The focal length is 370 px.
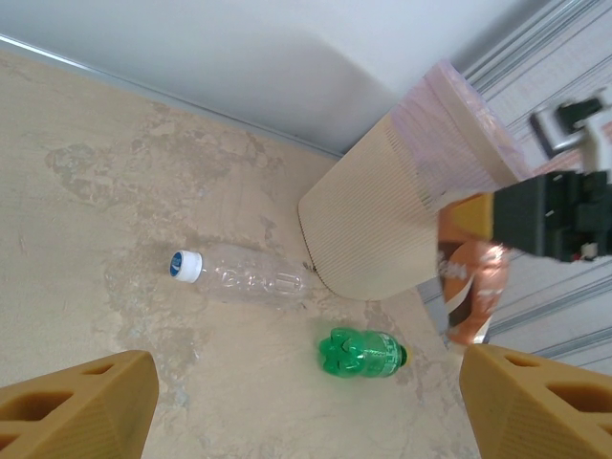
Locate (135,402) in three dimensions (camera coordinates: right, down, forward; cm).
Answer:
(-3.8, 4.0, 8.4)

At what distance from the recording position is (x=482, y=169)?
402 millimetres

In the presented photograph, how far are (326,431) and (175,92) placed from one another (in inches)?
22.93

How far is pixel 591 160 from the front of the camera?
11.07 inches

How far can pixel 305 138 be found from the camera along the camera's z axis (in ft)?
2.932

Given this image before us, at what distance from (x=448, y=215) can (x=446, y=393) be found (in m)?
0.460

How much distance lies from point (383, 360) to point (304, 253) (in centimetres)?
19.5

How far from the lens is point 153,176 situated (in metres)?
0.455

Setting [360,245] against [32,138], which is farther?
[360,245]

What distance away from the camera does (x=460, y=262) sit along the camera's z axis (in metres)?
0.313

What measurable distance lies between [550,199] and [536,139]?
7.4 cm

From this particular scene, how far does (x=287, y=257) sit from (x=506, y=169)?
0.303 metres

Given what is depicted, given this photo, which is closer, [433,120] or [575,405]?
[575,405]

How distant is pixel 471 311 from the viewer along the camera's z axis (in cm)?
31.8

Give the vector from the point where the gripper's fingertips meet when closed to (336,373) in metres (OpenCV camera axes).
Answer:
(0.042, 0.149, 0.372)

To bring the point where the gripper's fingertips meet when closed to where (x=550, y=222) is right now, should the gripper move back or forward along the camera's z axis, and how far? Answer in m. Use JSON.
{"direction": "forward", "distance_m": 0.171}

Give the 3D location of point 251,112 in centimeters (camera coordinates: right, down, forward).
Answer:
(-10.3, -23.5, 76.3)

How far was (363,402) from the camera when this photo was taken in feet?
1.627

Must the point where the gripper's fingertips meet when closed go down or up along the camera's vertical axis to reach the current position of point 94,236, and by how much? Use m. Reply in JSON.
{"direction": "up", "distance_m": 0.025}

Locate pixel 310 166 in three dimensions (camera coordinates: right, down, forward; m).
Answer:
(0.016, -0.121, 0.751)

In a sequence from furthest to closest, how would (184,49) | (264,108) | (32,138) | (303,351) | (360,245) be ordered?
(264,108) → (184,49) → (360,245) → (303,351) → (32,138)

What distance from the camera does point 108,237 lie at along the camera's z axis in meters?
0.372

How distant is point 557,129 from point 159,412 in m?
0.401

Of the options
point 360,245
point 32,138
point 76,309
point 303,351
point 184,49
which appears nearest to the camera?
point 76,309

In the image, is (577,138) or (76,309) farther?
(76,309)

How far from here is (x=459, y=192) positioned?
42.5 centimetres

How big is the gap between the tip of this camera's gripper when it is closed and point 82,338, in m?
0.287
